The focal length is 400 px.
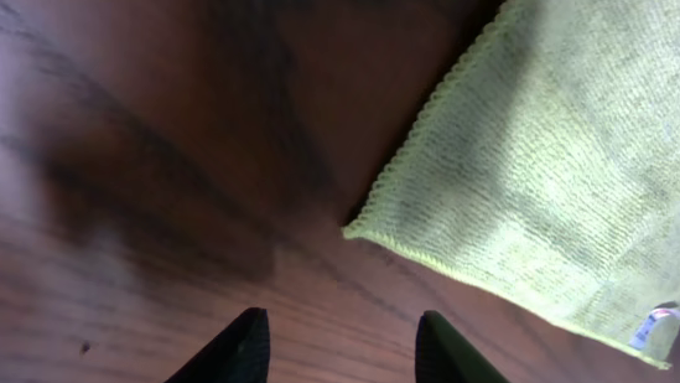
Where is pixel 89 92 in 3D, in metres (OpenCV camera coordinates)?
(-0.044, -0.017, 0.070)

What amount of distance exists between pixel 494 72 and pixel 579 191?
0.239 ft

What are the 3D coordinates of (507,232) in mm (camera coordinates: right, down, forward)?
(59, 14, 142)

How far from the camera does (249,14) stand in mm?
75

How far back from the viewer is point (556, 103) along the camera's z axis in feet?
0.401

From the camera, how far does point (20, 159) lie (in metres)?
0.070

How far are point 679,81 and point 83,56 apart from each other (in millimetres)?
186

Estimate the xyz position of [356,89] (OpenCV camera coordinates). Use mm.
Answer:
(4, -23, 92)

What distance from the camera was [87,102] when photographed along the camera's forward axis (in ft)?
0.231

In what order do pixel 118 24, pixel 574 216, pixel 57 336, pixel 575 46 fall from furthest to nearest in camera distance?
pixel 574 216, pixel 575 46, pixel 57 336, pixel 118 24

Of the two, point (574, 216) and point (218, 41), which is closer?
point (218, 41)

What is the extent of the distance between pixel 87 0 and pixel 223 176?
0.131 feet

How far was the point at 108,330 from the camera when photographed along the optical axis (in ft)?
0.306

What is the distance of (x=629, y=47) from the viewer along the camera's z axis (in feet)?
0.412

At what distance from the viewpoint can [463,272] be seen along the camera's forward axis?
14.3 centimetres

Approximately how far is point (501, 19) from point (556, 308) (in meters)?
0.145

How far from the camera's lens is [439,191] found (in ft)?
0.388

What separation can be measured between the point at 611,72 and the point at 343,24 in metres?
0.096

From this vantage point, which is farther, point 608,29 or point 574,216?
point 574,216

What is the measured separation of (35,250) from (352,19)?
79 millimetres

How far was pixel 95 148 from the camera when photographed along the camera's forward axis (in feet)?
0.244

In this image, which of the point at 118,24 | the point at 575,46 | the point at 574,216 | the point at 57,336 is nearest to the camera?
the point at 118,24

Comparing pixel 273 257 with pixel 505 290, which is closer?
pixel 273 257
